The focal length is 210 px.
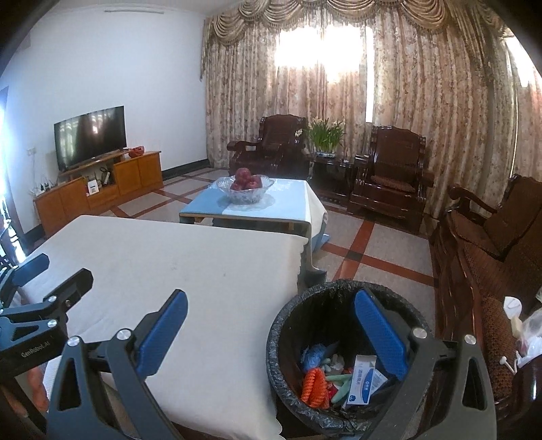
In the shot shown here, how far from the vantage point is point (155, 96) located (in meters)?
2.511

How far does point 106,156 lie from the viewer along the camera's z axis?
2.065m

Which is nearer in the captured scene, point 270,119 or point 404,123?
point 404,123

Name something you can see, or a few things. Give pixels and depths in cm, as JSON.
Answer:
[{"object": "blue-and-white packet", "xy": [364, 382], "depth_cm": 35.0}, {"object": "bin", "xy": [342, 359], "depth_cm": 47.1}]

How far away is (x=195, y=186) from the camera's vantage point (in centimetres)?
283.7

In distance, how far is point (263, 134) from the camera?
2845mm

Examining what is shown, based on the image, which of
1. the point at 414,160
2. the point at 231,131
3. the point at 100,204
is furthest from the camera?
the point at 231,131

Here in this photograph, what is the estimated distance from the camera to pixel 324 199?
2.309 m

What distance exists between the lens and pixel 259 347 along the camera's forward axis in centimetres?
33.9

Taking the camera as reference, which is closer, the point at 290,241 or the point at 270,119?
the point at 290,241

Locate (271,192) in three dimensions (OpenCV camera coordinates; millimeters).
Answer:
(1, -199, 1064)

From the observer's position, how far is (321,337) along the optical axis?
0.473 meters

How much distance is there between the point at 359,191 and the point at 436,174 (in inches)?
46.47

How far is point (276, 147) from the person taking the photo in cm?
219.5

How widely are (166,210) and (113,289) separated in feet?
6.204

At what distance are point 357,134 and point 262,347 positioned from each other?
8.795 ft

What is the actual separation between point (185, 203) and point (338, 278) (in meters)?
1.902

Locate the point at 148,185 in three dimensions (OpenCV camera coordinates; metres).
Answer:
(-1.848, -0.680, 2.704)
